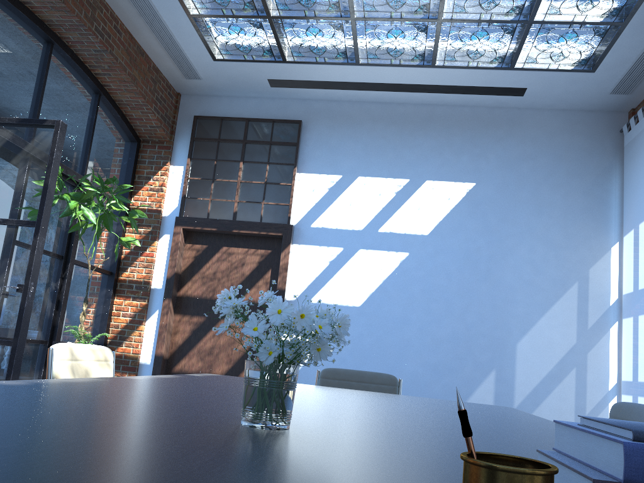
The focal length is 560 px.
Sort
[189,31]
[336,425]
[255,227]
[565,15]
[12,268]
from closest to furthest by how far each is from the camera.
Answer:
1. [336,425]
2. [12,268]
3. [565,15]
4. [189,31]
5. [255,227]

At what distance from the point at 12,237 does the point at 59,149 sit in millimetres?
704

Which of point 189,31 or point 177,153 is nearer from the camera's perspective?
point 189,31

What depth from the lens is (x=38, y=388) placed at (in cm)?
150

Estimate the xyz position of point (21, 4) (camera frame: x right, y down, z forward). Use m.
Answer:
(-2.46, -2.13, 4.57)

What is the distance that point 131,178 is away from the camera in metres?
6.63

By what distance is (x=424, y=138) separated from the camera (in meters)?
6.41

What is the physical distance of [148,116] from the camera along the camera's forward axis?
6.31 m

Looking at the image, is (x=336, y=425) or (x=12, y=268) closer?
(x=336, y=425)

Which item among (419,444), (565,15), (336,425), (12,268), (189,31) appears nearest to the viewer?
(419,444)

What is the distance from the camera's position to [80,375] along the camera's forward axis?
2535 mm

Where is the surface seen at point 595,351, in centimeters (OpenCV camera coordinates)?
(283, 91, 576)

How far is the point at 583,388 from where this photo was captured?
571 cm

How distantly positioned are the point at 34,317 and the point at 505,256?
479cm

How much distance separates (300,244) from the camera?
250 inches

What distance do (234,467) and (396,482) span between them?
0.73ft

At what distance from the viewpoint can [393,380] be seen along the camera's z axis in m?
3.55

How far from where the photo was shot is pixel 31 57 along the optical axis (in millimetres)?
4862

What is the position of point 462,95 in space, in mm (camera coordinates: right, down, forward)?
(1559, -1868, 6179)

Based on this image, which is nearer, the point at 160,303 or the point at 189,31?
the point at 189,31

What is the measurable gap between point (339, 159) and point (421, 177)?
0.97m

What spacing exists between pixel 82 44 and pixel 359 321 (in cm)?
386

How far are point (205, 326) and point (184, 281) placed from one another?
0.59 m
